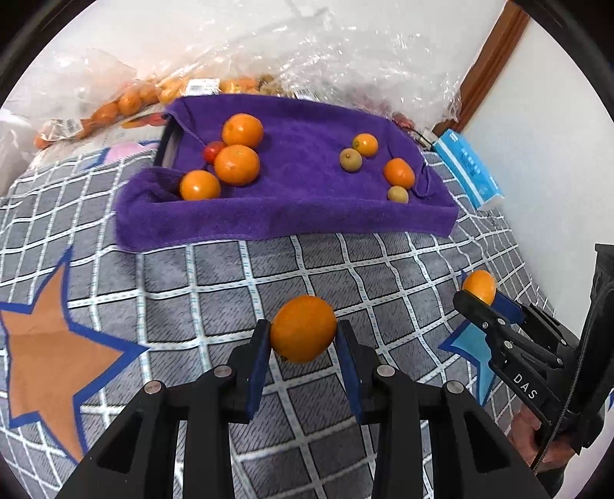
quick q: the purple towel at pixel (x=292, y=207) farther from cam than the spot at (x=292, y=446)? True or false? true
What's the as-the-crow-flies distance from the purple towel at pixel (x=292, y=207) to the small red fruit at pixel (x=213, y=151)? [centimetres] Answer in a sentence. The purple towel at pixel (x=292, y=207) and the small red fruit at pixel (x=213, y=151) sit about 10.3 centimetres from each other.
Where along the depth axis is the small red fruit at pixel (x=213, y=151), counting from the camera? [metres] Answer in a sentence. Along the camera's viewing axis, the small red fruit at pixel (x=213, y=151) is 0.193 metres out.
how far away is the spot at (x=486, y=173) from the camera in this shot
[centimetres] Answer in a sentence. Measured from the camera, the spot at (x=486, y=173) is 30.2 centimetres away.
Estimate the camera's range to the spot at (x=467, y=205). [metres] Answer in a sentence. Along the camera's viewing axis, the spot at (x=467, y=205) is 0.307 metres out.
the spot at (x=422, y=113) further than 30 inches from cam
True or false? false
